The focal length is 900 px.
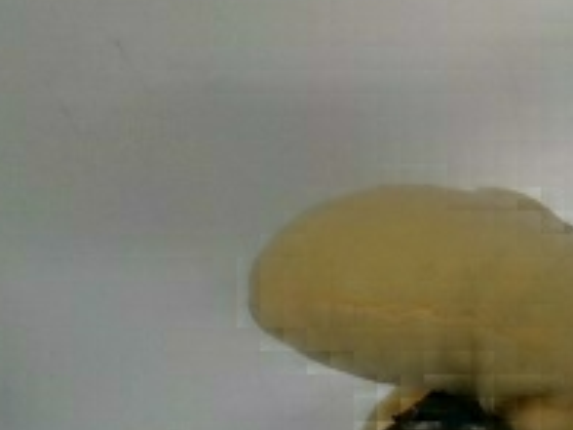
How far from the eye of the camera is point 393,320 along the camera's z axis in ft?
0.477

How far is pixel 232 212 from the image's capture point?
0.246 meters

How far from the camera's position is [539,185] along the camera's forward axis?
240 millimetres

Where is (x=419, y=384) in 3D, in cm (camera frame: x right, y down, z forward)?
(2.2, 2.8, 14.8)

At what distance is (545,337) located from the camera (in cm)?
13.9

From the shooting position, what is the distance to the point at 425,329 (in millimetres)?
144

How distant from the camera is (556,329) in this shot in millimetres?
139

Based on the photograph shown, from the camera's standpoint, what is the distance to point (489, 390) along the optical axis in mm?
140

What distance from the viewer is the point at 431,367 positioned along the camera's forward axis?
0.475 feet

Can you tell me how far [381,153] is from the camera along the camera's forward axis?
0.244 m
